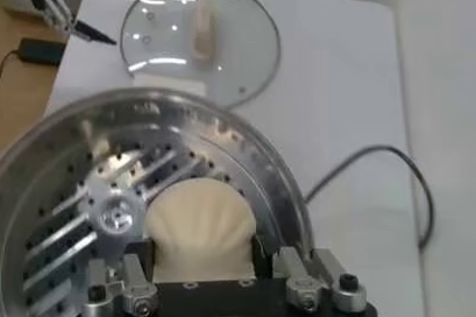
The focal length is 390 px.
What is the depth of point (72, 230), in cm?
39.4
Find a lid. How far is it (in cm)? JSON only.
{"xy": [200, 37], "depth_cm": 60.8}
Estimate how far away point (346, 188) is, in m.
0.592
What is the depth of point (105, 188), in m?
0.415
